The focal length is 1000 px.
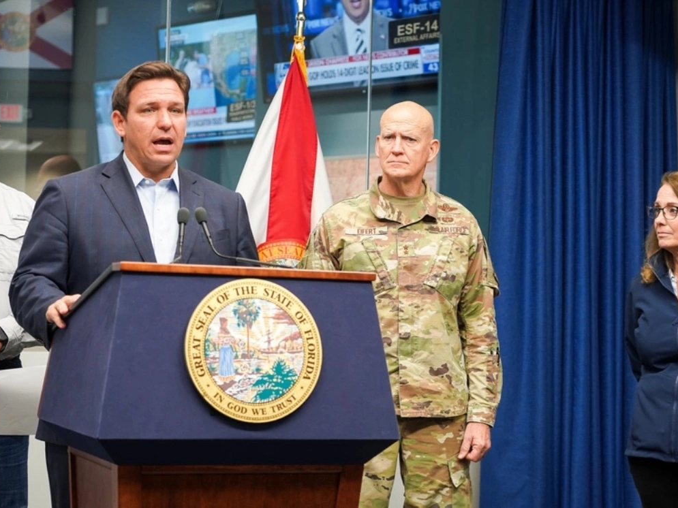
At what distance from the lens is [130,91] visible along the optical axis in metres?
2.12

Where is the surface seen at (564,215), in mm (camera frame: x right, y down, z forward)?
(1012, -173, 4514)

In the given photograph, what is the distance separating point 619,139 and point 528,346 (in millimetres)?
1031

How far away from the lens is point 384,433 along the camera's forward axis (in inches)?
63.8

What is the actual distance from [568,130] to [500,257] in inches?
25.8

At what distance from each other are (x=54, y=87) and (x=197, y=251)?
2.75m

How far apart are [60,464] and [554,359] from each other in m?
2.81

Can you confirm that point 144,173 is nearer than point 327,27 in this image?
Yes

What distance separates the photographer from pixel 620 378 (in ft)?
14.8

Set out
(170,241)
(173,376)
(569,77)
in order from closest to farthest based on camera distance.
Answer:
(173,376) → (170,241) → (569,77)

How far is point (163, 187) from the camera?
2.16 m

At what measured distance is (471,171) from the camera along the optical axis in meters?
4.77

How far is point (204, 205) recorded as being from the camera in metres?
2.14

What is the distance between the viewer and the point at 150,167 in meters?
2.13

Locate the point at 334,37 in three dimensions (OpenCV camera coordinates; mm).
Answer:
(-20, -1042, 4828)

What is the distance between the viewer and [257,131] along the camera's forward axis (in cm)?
448

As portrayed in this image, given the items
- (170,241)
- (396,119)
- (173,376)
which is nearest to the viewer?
(173,376)

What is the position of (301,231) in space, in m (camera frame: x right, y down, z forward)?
(-0.14, -0.08, 3.79)

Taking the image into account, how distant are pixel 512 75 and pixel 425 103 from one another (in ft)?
1.65

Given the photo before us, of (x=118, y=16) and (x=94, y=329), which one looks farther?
(x=118, y=16)

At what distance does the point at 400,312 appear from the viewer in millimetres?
2681

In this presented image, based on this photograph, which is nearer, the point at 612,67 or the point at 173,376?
the point at 173,376

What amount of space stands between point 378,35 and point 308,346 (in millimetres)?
3410
